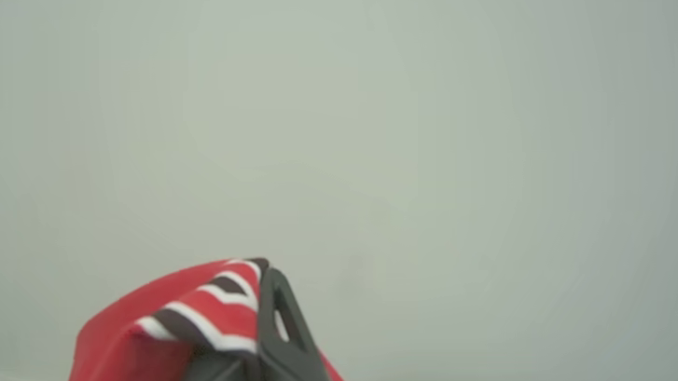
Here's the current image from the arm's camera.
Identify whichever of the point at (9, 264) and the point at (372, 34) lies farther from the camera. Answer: the point at (9, 264)
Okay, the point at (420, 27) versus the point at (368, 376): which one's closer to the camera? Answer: the point at (420, 27)
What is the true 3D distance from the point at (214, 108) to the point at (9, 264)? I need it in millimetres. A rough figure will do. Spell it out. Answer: four hundred four millimetres
